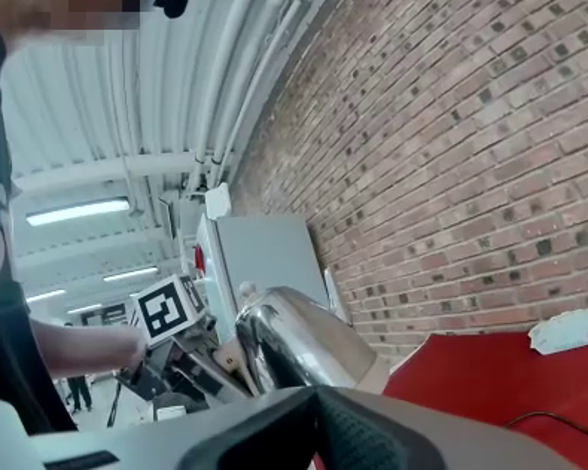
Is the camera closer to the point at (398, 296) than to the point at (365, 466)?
No.
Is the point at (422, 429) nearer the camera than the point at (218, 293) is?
Yes.
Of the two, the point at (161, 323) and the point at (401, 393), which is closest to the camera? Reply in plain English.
Should be the point at (161, 323).
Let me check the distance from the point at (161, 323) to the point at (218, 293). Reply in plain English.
roughly 79.0 cm
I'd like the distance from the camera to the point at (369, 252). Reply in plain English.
97.6 cm.
